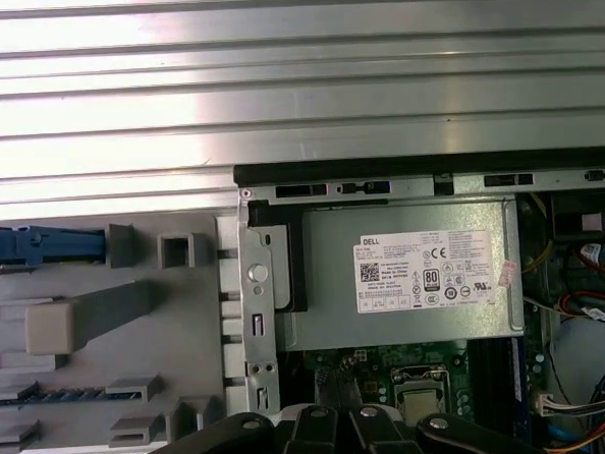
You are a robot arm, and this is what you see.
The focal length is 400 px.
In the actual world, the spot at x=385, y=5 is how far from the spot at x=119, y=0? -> roughly 10.0 in
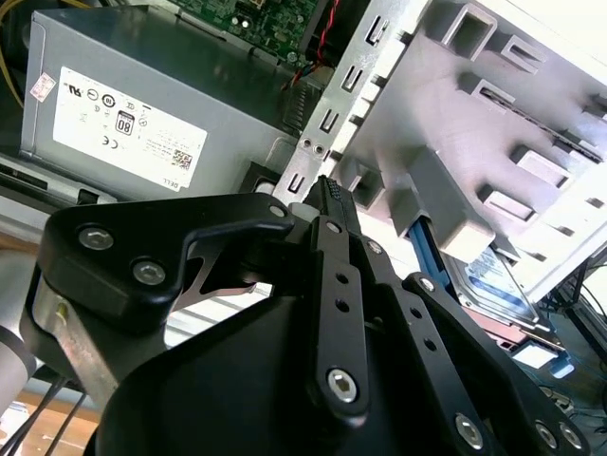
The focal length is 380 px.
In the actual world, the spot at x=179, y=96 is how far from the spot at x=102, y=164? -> roughly 2.5 in
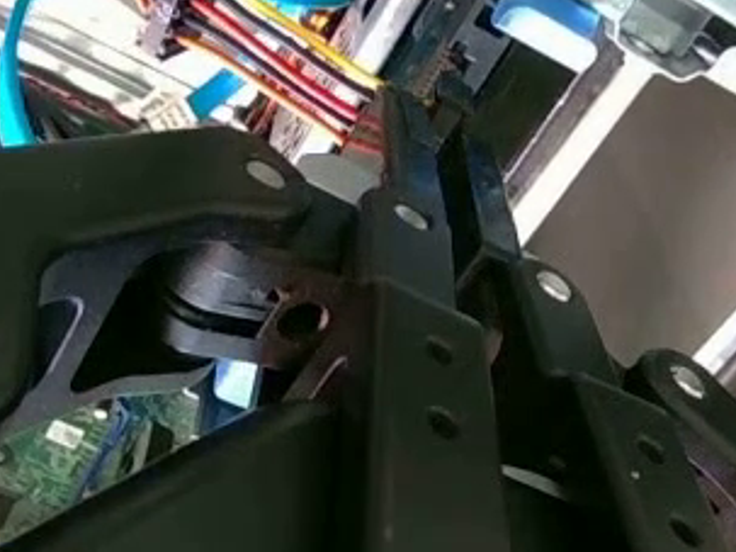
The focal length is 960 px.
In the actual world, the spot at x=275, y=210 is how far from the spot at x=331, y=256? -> roughly 0.4 in
